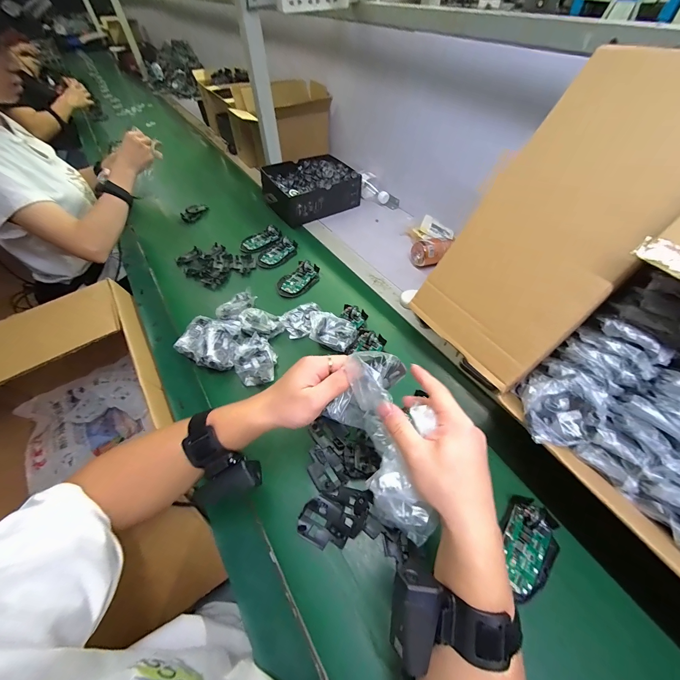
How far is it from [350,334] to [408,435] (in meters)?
0.285

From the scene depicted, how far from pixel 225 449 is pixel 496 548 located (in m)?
0.272

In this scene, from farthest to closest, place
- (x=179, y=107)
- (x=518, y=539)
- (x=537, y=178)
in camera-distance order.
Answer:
1. (x=179, y=107)
2. (x=518, y=539)
3. (x=537, y=178)

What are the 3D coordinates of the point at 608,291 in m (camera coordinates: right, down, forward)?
(0.269, -0.049, 0.294)

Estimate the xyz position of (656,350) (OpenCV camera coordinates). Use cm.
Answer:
(31.6, 1.0, 29.3)

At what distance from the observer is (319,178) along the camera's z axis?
82.0 centimetres

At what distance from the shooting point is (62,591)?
8.32 inches

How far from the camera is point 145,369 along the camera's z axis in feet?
1.693

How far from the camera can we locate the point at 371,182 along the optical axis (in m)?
0.878

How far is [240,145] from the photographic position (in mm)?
1030

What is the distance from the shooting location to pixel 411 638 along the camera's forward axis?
0.741ft

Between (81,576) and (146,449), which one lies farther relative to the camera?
(146,449)

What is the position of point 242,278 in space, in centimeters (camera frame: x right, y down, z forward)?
(-23.1, -14.5, 69.5)

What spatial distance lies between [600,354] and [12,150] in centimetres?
113.7

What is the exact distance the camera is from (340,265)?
0.719m

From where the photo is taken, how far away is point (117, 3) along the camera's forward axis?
1464 millimetres

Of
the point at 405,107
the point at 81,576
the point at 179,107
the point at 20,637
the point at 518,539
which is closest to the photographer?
the point at 20,637

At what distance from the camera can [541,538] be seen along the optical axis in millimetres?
363

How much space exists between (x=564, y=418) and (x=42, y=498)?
0.529 meters

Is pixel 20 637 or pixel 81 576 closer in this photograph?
pixel 20 637

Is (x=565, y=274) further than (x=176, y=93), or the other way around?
(x=176, y=93)

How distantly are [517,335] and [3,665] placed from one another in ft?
1.565

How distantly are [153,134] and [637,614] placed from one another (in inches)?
85.00
